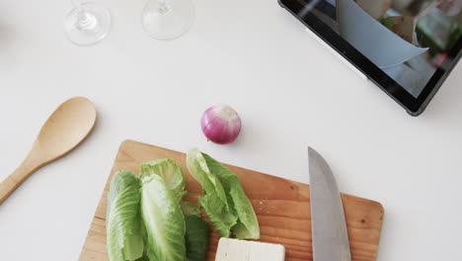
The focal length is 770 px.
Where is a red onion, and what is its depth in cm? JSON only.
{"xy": [220, 124], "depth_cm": 115.1}
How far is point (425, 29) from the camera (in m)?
1.05
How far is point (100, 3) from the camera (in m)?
1.29
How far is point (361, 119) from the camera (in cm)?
119.1
